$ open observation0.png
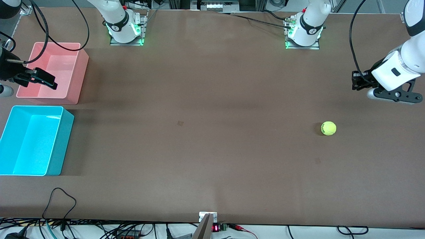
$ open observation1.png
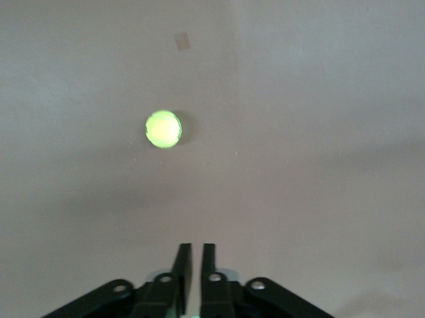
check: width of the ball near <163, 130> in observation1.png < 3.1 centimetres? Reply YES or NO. NO.
